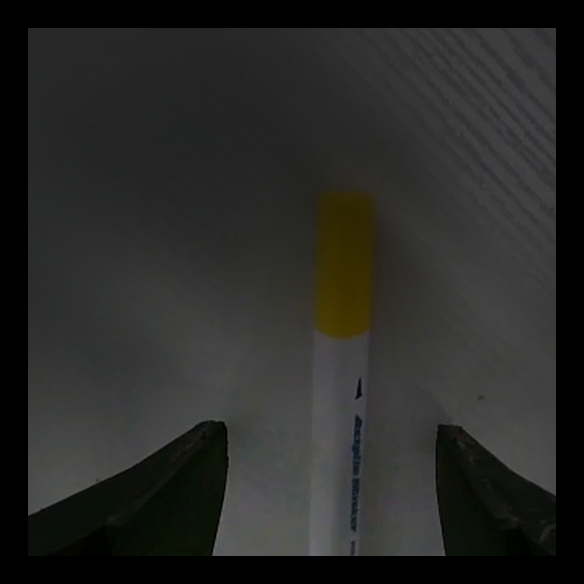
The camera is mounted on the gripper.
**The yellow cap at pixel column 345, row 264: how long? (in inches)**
It measures roughly 1.2 in.

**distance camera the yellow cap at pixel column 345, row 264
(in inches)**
It's about 5.1 in away.

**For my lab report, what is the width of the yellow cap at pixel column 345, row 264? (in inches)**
My estimate is 0.5 in.

